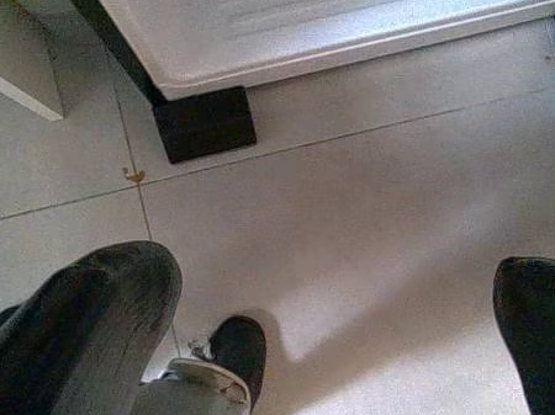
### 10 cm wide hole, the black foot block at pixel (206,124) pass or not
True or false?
true

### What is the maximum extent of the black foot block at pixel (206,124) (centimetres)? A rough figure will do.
11 cm

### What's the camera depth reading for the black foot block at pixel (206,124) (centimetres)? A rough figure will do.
62 cm

